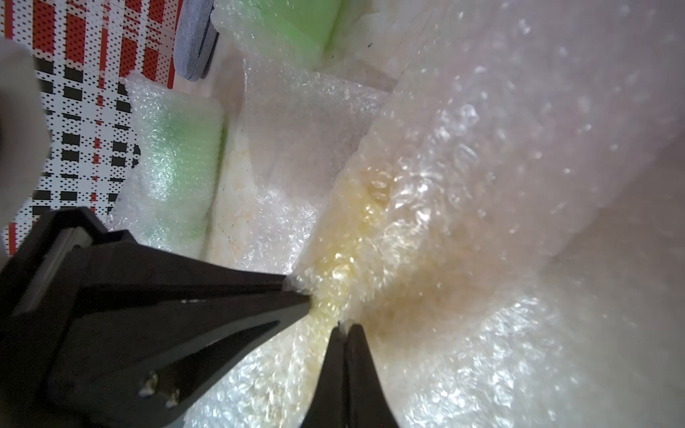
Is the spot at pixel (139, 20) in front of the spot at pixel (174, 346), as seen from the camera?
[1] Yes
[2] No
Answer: [2]
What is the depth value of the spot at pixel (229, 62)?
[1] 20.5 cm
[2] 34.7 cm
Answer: [2]
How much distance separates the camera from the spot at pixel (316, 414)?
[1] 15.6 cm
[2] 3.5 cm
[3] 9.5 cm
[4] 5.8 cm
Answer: [4]
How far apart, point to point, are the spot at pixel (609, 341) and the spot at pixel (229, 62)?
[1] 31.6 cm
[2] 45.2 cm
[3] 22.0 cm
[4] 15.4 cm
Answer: [2]
